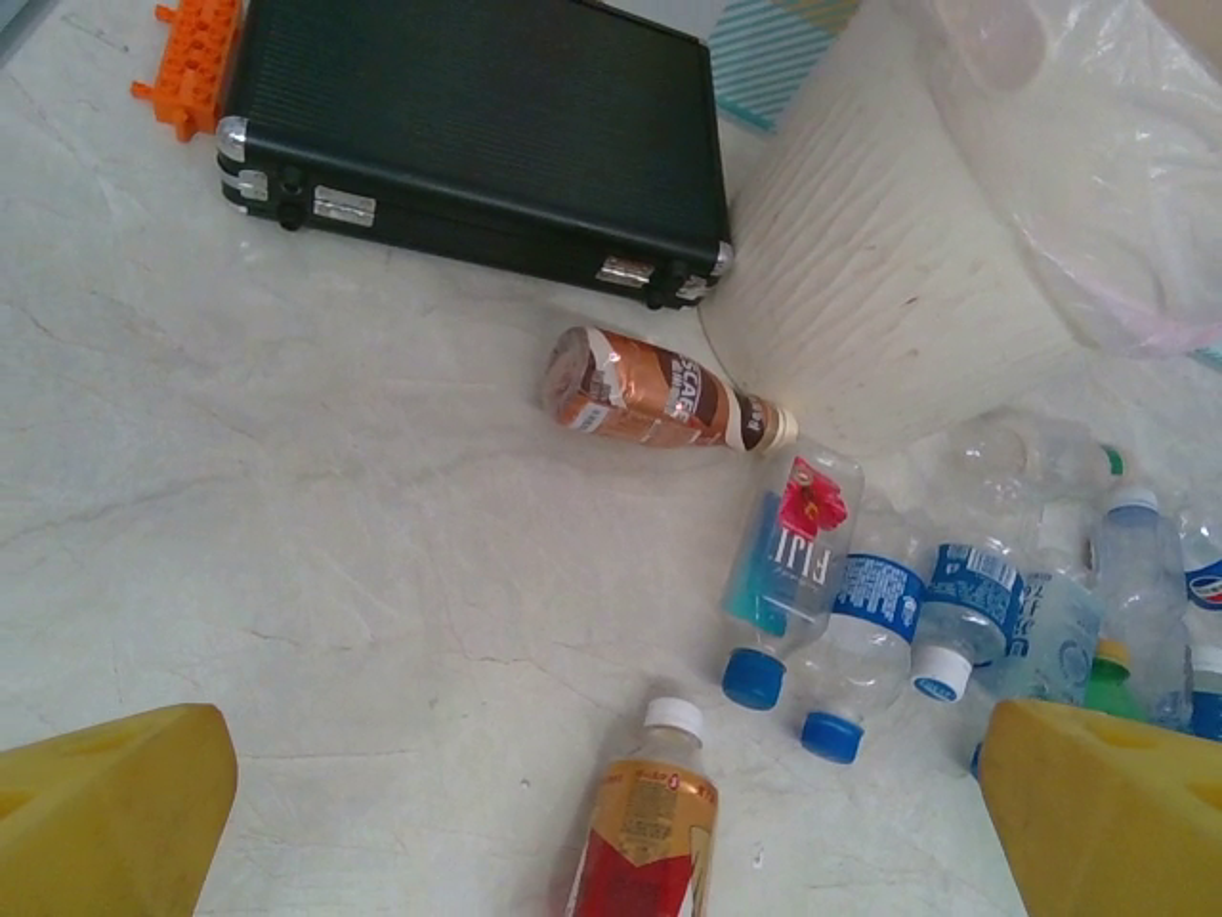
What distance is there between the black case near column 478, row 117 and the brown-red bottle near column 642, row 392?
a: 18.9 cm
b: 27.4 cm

a

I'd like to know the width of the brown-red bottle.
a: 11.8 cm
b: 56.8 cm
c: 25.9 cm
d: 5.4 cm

d

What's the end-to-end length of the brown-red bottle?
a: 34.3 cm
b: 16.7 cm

b

